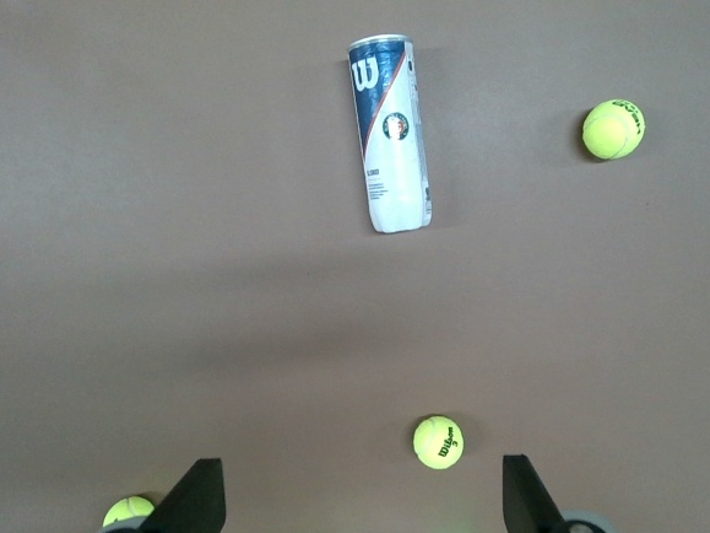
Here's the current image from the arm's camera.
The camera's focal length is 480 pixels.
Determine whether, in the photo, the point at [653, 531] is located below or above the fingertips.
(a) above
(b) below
(b)
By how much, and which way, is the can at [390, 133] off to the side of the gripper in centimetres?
right by 0.9 cm
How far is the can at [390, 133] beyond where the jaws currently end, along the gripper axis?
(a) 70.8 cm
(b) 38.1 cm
(b)
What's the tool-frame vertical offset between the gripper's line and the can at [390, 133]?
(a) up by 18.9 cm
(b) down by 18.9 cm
(a)
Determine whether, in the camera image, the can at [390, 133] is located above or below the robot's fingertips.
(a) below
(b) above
(b)
